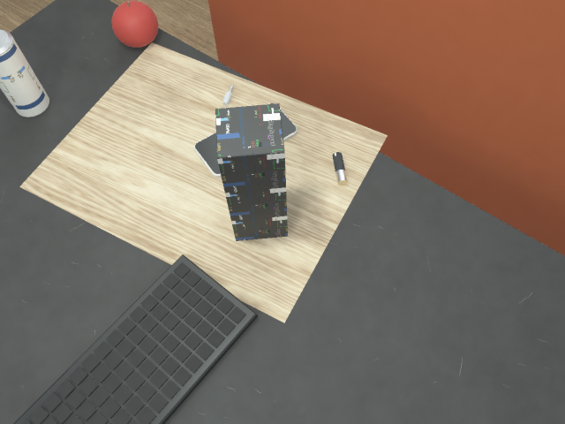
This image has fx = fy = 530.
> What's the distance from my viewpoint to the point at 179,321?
65.1 cm.
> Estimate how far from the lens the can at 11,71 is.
75.7 cm.
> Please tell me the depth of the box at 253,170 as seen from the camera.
57.9 cm.
